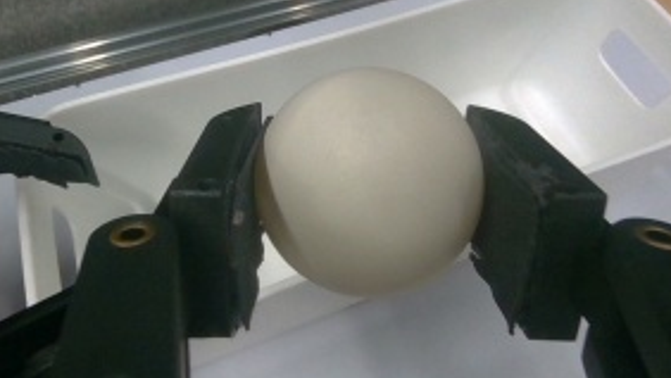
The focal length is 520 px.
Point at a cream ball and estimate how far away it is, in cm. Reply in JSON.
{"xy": [372, 181], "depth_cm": 8.4}
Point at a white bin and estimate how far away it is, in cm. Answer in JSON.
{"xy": [572, 29], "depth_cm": 27.7}
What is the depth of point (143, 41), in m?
1.22
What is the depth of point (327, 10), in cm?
124.7
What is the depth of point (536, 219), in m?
0.07
